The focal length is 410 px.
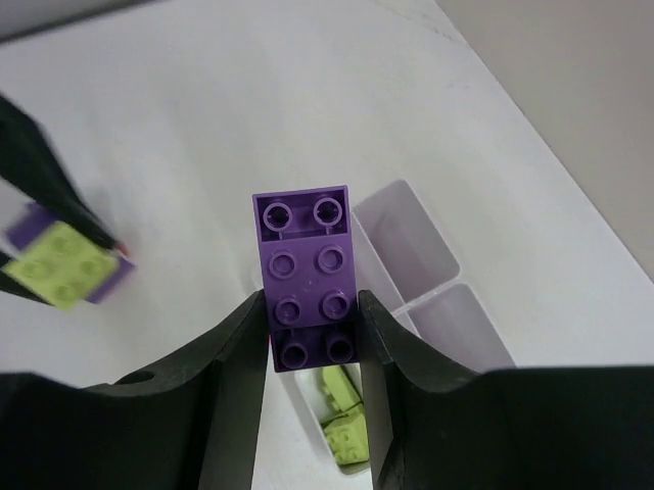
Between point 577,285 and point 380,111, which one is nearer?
point 577,285

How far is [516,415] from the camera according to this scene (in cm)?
3.2

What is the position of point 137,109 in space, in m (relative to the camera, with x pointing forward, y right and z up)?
(0.495, -0.237, 0.171)

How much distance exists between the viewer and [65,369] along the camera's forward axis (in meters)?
0.389

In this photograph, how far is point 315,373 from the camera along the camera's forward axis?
39.5cm

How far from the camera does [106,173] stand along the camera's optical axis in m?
0.463

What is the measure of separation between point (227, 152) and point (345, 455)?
1.150ft

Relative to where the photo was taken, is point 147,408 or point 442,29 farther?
point 442,29

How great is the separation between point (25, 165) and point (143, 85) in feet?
1.306

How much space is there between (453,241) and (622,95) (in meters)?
0.221

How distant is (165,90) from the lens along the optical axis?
0.507 meters

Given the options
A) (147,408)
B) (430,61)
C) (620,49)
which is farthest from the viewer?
(430,61)

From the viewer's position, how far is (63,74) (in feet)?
1.657

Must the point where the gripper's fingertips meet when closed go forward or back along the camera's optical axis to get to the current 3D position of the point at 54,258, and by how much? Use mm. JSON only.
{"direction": "forward", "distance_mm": 36}

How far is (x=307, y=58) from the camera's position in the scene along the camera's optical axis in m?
0.539

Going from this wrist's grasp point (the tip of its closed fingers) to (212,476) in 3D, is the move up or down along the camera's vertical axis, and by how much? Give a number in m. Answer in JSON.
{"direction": "down", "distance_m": 0.024}

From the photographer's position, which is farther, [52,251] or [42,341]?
[42,341]

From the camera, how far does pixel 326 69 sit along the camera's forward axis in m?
0.534

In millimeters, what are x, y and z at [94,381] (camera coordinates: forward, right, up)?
(387, -227, -129)

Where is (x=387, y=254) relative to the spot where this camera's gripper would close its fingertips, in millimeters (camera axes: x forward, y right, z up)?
(280, 67, 12)

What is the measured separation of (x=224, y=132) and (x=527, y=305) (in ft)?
1.330

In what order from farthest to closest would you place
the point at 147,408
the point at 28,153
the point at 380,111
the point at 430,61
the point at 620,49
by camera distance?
1. the point at 430,61
2. the point at 380,111
3. the point at 620,49
4. the point at 28,153
5. the point at 147,408

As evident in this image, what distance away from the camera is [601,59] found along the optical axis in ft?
1.333

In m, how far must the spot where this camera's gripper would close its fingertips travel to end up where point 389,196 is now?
0.223

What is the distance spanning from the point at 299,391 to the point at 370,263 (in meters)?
0.150

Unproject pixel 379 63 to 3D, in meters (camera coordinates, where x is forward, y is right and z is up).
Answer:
(0.544, 0.068, 0.249)
